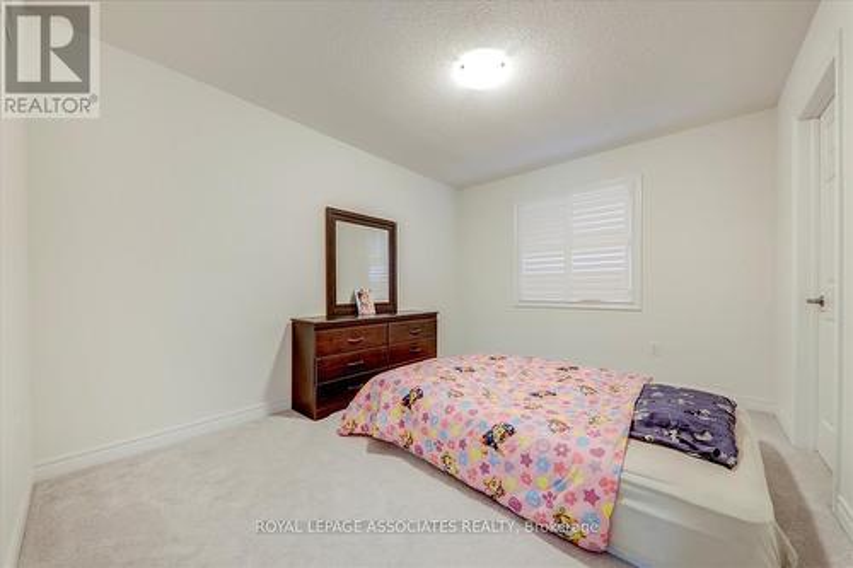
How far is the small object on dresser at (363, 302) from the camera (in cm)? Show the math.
Edges: (365, 288), (365, 316)
Real size ≈ 27.8 cm
Size in pixels = 316 − 288 = 28 px
Focal length ≈ 360 px
Depth = focal length × real size ÷ size in pixels = 360 × 27.8 ÷ 28 = 357.4 cm
